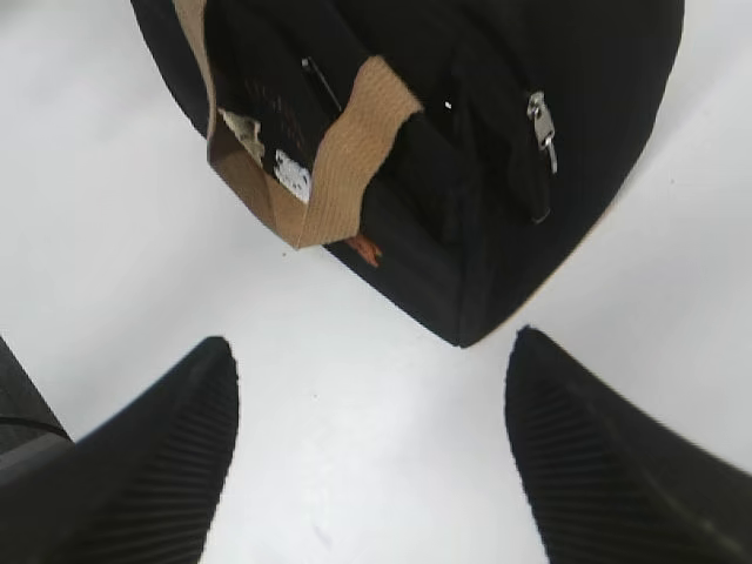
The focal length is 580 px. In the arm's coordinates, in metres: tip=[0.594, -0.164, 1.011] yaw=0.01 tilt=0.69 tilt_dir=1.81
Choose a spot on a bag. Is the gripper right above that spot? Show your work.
Bag: at (505, 112)
Going straight down, the gripper lands at: (437, 392)
Error right in the image: about 0.038 m
Error up in the image: about 0.099 m
Image right, in the arm's axes = (cos(yaw), sin(yaw)) = (cos(0.01), sin(0.01)) = (1.000, 0.010)
Image up, in the arm's axes = (-sin(yaw), cos(yaw)) = (-0.010, 1.000)
Move = error right * image right + error up * image up = 0.038 * (1.000, 0.010) + 0.099 * (-0.010, 1.000) = (0.037, 0.099) m
Goal = tip + move = (0.594, -0.164) + (0.037, 0.099) = (0.631, -0.065) m
Length of the move = sqrt(0.037^2 + 0.099^2) = 0.106 m
Lined up (within 0.02 m)? 0.106 >= 0.02, so no
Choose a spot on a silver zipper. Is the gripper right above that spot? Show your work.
Silver zipper: at (538, 112)
Going straight down, the gripper lands at: (437, 392)
Error right in the image: about 0.051 m
Error up in the image: about 0.100 m
Image right, in the arm's axes = (cos(yaw), sin(yaw)) = (cos(0.01), sin(0.01)) = (1.000, 0.010)
Image up, in the arm's axes = (-sin(yaw), cos(yaw)) = (-0.010, 1.000)
Move = error right * image right + error up * image up = 0.051 * (1.000, 0.010) + 0.100 * (-0.010, 1.000) = (0.050, 0.101) m
Goal = tip + move = (0.594, -0.164) + (0.050, 0.101) = (0.644, -0.063) m
Length of the move = sqrt(0.050^2 + 0.101^2) = 0.113 m
Lined up (within 0.02 m)? 0.113 >= 0.02, so no
